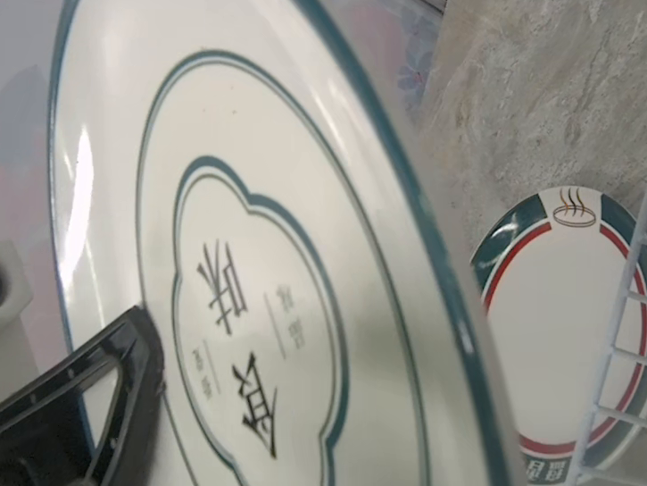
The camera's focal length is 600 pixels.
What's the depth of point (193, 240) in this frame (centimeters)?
Approximately 15.0 cm
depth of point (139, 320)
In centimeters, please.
Approximately 18.4 cm
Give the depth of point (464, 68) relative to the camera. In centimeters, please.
Approximately 64.9 cm
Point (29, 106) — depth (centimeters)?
Approximately 58.4 cm
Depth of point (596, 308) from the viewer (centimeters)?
Approximately 40.1 cm
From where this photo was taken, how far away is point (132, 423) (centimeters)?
Approximately 18.3 cm
